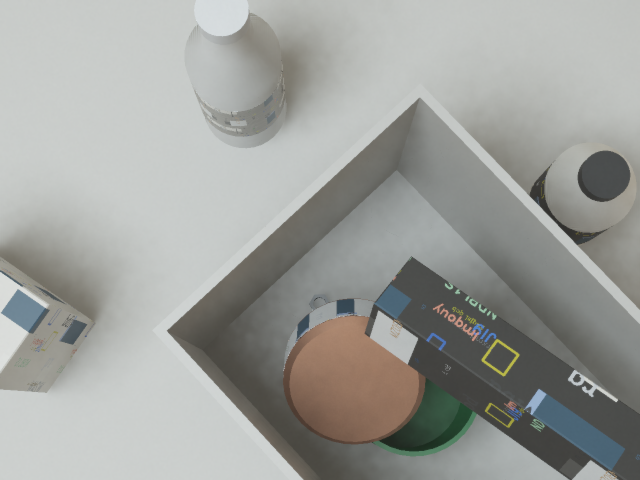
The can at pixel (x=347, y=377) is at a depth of 76.9 centimetres.
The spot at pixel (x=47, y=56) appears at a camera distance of 94.7 centimetres.
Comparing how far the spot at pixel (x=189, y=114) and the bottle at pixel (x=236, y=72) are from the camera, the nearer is the bottle at pixel (x=236, y=72).
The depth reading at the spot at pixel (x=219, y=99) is 79.9 centimetres.
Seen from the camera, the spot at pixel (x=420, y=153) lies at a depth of 82.7 centimetres.
